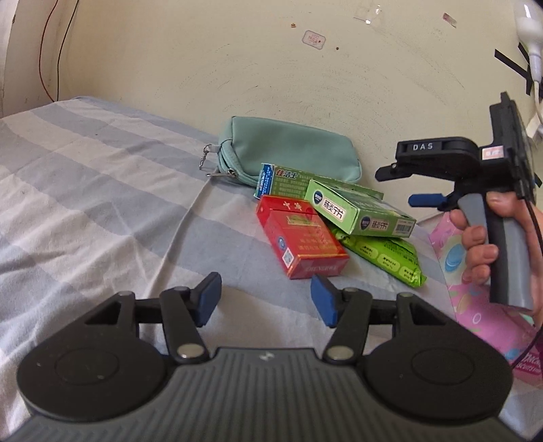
**Question:** Now find how far the bright green wipes packet located at (387, 258) is from the teal zip pouch located at (288, 150). Report lengths in cm. Answer in JSON.
**Answer:** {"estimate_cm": 19}

**Question:** Kindly provide the distance between the striped grey-and-white sheet located at (102, 190) and the red cigarette pack located at (300, 238). Report lengths in cm. Answer in JSON.
**Answer:** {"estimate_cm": 18}

**Question:** Measured from the camera, is the red cigarette pack located at (300, 238) farther than the teal zip pouch located at (288, 150)? Answer in JSON.
**Answer:** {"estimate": false}

**Question:** Which has the larger distance to the camera, the spot at pixel (219, 130) or the cream wall located at (272, 68)? Answer in JSON.
**Answer:** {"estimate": "spot at pixel (219, 130)"}

**Question:** What's the distance to the bright green wipes packet located at (387, 258) from the camera position, in cm? Answer in JSON.
**Answer:** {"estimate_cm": 24}

**Question:** Let me check the distance from the spot at pixel (219, 130) to the spot at pixel (450, 190). Report lengths in cm. Answer in JSON.
**Answer:** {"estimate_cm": 46}

**Question:** I want to know how far the green box located at (360, 213) is from the camera. Report lengths in cm. Answer in JSON.
**Answer:** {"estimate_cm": 21}

